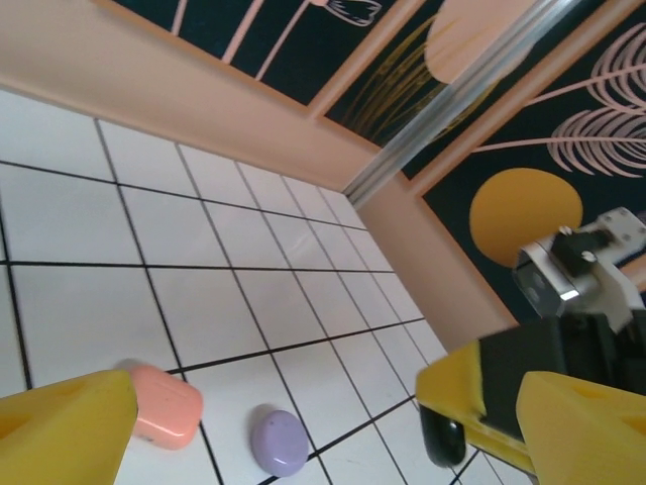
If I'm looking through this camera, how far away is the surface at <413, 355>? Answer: 58.9 cm
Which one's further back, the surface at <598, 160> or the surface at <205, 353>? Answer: the surface at <598, 160>
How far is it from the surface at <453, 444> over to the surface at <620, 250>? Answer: 13.2 cm
